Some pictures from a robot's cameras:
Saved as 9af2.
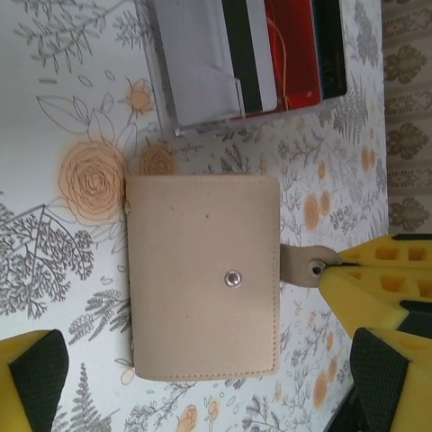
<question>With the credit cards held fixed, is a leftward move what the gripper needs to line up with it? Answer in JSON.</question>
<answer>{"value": false}</answer>
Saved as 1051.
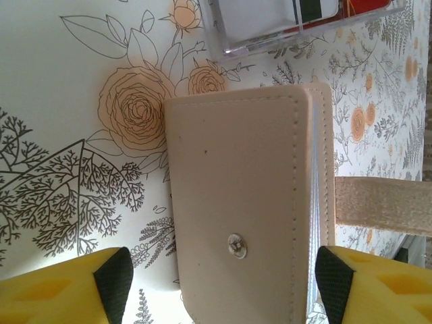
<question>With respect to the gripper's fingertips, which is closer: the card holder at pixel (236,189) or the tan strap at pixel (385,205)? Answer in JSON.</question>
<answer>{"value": "card holder"}</answer>
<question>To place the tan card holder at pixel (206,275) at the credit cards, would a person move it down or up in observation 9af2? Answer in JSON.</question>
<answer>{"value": "up"}</answer>
